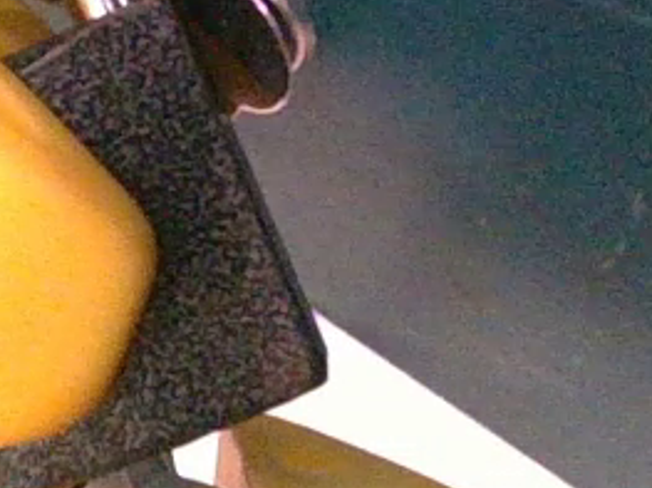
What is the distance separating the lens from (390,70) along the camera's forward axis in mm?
77

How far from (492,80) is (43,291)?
0.04m

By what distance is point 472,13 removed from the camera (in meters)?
0.07

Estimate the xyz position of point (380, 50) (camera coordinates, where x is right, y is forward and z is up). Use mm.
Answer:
(4, 76, 15)

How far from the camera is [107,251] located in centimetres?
6.2

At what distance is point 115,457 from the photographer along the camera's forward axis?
7.2 cm

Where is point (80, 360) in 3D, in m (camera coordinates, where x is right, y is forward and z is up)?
(-0.016, 0.065, -0.008)

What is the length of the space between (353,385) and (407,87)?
108 mm

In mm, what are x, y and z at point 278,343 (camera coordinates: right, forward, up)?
(-4, 71, -7)

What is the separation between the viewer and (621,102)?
67mm

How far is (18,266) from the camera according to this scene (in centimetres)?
5.9

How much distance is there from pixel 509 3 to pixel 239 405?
0.110ft

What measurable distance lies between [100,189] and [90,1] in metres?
0.02

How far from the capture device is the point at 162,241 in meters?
0.07

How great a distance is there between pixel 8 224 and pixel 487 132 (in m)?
0.04

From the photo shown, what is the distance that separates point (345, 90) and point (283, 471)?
0.104ft

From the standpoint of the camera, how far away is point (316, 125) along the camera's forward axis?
91 mm

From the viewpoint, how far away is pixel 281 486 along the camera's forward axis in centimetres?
8.0
